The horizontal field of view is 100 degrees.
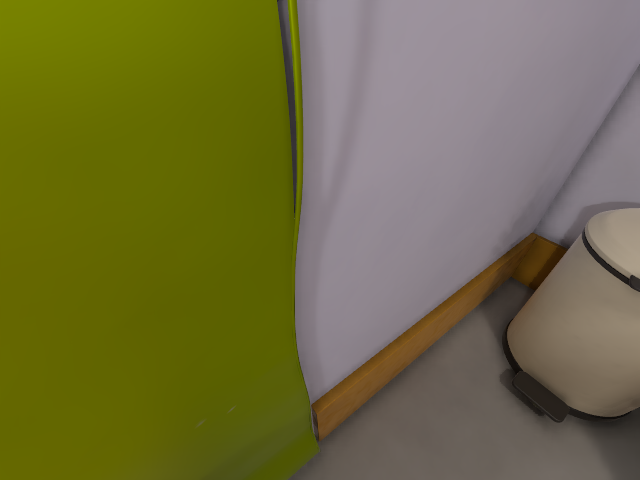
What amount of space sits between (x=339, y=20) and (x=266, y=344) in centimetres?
24.7

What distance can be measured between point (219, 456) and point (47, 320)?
28.6cm

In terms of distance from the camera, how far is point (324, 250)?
0.238 m

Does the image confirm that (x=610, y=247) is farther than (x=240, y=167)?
Yes

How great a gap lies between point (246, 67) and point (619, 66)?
2.137ft

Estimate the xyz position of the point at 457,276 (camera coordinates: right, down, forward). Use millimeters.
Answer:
(281, 75, 544)

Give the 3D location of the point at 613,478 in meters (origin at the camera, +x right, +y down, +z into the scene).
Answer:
(0.533, 0.433, 0.483)

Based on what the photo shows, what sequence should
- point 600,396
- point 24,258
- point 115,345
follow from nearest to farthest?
point 24,258 < point 115,345 < point 600,396

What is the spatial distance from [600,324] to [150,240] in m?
0.645

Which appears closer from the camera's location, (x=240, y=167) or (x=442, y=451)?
(x=240, y=167)

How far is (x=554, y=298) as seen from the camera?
0.516 m

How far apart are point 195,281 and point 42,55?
0.116 m

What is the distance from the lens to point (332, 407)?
17.94 inches

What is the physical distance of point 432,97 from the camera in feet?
0.703

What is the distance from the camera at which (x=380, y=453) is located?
20.39 inches

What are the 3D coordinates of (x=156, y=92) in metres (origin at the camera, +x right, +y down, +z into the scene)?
(-0.064, -0.058, 0.105)

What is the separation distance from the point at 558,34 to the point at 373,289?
1.099ft

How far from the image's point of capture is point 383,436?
0.538 meters

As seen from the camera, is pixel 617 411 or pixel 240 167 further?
pixel 617 411

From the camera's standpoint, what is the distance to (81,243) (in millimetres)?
116

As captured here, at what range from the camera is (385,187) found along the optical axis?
0.241m

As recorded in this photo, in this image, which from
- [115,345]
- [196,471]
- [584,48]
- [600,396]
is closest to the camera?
[115,345]

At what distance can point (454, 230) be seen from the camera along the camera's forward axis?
39.8 cm
